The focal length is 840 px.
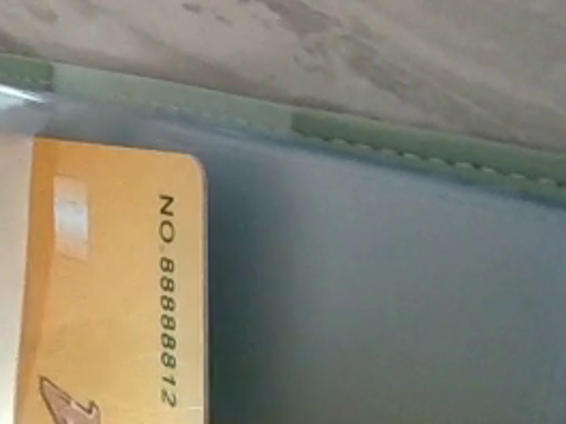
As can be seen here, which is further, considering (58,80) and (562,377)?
(58,80)

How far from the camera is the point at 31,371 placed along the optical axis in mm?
114

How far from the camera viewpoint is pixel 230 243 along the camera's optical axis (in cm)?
11.7

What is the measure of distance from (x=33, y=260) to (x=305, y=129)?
0.04 meters

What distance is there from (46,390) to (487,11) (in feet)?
0.24

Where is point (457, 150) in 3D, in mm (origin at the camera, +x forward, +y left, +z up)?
(101, -20, 7)

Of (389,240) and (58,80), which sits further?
(58,80)

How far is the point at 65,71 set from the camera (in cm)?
12.9

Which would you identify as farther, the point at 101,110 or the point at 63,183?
the point at 101,110

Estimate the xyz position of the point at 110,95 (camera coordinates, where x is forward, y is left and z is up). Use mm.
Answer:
(125, 26, 18)

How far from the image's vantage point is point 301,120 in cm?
11.1

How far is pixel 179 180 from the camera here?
0.305 ft

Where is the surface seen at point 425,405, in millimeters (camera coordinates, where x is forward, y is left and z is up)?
(107, -17, -24)

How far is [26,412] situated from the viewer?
0.12 m

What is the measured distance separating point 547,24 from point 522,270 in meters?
0.03

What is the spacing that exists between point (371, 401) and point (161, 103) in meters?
0.05

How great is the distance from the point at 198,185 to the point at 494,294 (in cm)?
3.7

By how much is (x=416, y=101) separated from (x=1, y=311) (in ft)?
0.22

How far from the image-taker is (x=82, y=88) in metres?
0.13

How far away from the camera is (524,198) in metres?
0.10

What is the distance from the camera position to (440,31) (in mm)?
101
